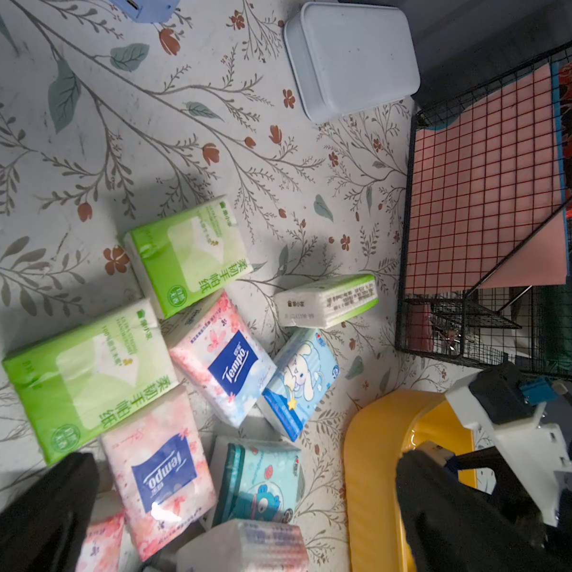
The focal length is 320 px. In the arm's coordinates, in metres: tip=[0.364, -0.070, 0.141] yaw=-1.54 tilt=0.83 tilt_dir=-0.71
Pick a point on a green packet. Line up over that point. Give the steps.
Green packet: at (91, 375)
Where the gripper would land: (134, 403)
Error right in the image ≈ -0.021 m
Error up in the image ≈ 0.017 m
Image right, in the arm's axes = (cos(yaw), sin(yaw)) = (cos(-1.54), sin(-1.54)) = (0.031, -1.000)
Image up, in the arm's axes = (-sin(yaw), cos(yaw)) = (1.000, 0.031)
Move = error right * image right + error up * image up = -0.021 * (0.031, -1.000) + 0.017 * (1.000, 0.031) = (0.016, 0.022) m
Goal = tip + move = (0.364, -0.070) + (0.016, 0.022) = (0.380, -0.048) m
Length of the move = sqrt(0.016^2 + 0.022^2) = 0.027 m
Lined up before the move (within 0.02 m)? 0.027 >= 0.02, so no
